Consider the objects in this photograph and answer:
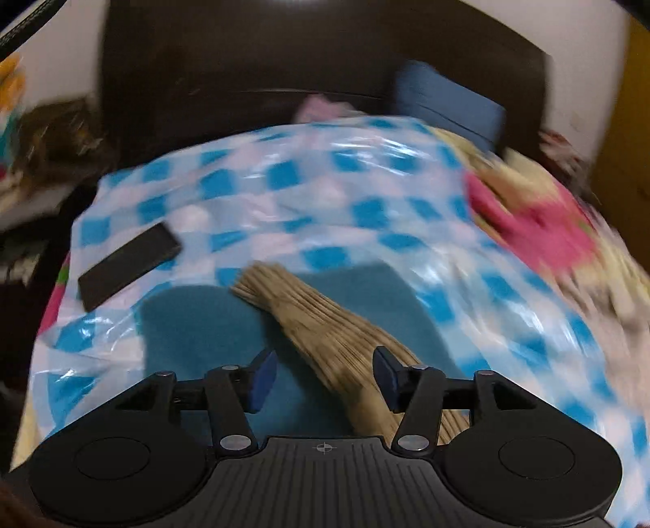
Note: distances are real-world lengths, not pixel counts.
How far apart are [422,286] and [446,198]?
0.250 meters

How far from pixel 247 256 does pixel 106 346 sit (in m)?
0.216

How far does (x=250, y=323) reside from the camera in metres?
0.248

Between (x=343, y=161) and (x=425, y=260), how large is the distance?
0.225 meters

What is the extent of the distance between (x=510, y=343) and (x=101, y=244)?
0.607m

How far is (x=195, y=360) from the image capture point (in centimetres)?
22.7

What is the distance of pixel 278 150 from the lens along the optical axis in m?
0.498

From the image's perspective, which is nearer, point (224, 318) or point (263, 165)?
point (224, 318)

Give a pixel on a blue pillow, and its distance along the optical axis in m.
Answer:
(447, 101), 0.671 m

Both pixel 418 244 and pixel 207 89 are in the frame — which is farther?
pixel 207 89

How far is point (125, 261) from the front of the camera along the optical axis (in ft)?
1.146

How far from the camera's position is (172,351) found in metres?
0.232

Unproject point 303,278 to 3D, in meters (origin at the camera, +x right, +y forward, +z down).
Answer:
(-0.021, 0.288, -0.003)

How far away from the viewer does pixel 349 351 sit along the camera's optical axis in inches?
8.26

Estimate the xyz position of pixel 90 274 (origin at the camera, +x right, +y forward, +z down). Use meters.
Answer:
(-0.322, 0.326, -0.009)

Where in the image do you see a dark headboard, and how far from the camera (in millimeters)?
(284, 73), 610 millimeters

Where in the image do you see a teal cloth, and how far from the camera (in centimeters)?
(202, 325), 24.1 centimeters

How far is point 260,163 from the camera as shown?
48.5 cm

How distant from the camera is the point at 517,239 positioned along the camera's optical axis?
0.548 m

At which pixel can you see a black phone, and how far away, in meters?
(128, 264), 0.347 meters
